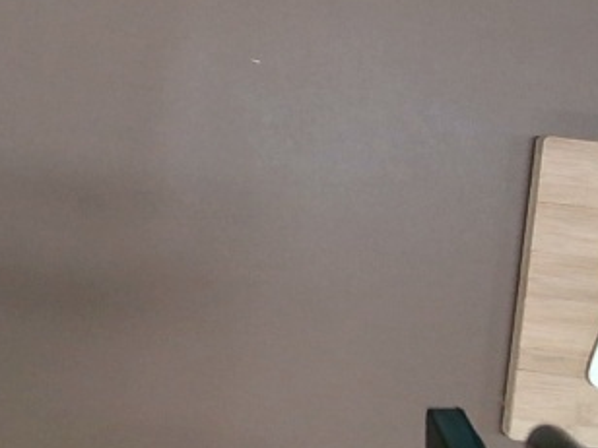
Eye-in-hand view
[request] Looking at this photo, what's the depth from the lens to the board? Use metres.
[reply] Estimated at 0.607 metres.
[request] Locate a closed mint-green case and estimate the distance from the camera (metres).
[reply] This image doesn't seem to have a closed mint-green case in it.
